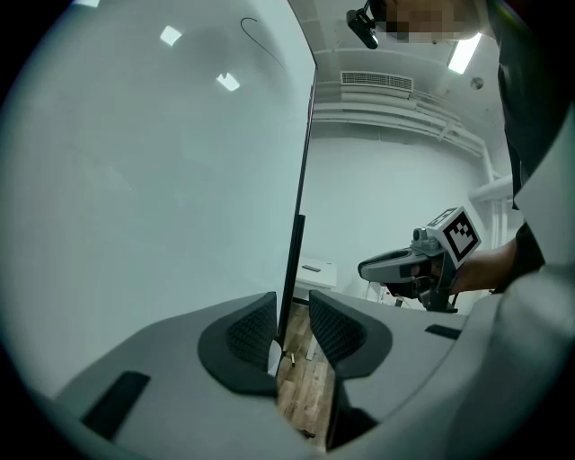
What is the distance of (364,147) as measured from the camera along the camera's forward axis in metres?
1.825

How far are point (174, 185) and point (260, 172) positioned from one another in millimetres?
114

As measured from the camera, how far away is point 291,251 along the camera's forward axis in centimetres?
31.3

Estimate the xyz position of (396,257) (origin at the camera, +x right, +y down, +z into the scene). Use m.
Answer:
(0.193, 0.053, 0.205)

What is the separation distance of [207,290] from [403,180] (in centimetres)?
249.5

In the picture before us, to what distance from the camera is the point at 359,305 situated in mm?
77

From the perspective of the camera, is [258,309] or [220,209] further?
[220,209]

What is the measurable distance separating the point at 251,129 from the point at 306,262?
58.96 inches

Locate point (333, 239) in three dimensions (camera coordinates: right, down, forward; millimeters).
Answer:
(637, 161, 1895)

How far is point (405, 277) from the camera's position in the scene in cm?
15.2

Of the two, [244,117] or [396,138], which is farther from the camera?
[396,138]

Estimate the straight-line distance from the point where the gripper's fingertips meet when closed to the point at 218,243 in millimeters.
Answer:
93

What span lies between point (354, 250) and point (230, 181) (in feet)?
6.489

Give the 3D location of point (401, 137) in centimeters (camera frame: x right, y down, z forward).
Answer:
(187.6, -152.3, 163.8)

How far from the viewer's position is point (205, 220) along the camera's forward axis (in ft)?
0.376

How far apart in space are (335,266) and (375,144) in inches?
79.44

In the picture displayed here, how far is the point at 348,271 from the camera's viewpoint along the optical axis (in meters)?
1.814

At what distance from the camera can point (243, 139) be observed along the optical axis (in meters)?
0.138

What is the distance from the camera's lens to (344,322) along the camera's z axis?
6.8 cm

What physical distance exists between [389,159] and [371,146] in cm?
34.9

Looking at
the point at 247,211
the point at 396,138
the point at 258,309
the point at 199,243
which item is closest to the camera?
the point at 258,309

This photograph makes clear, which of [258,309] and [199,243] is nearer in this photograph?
[258,309]

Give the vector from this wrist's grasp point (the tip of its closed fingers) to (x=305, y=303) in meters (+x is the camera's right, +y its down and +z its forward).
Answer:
(0.231, 1.103, 1.815)

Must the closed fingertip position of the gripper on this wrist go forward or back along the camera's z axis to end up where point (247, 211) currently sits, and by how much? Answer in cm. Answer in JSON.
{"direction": "forward", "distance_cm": 5.8}

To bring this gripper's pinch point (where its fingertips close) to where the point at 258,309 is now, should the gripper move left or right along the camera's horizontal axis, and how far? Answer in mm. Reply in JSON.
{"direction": "left", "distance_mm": 29}

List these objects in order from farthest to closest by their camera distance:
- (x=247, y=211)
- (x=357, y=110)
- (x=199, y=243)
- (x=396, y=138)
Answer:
(x=396, y=138) → (x=357, y=110) → (x=247, y=211) → (x=199, y=243)

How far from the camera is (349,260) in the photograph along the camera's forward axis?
5.978ft
